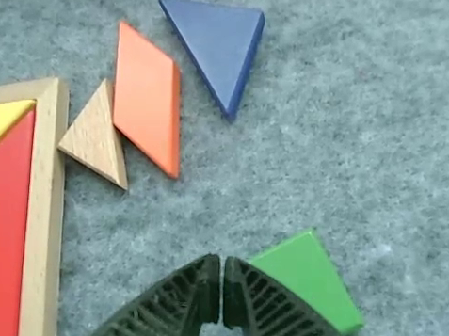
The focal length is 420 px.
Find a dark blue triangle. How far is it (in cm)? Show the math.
Position in the image: (220, 36)
Edges: (193, 61), (264, 19)
Apparent size = sqrt((264 - 193)**2 + (61 - 19)**2) = 82 px
True size ~ 3.3 cm
Distance from the camera = focal length * true size / apparent size = 420 * 3.3 / 82 = 16.9 cm
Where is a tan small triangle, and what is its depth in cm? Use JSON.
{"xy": [90, 141], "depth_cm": 16.6}
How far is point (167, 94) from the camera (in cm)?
16.7
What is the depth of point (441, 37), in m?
0.168
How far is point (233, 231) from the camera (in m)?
0.156
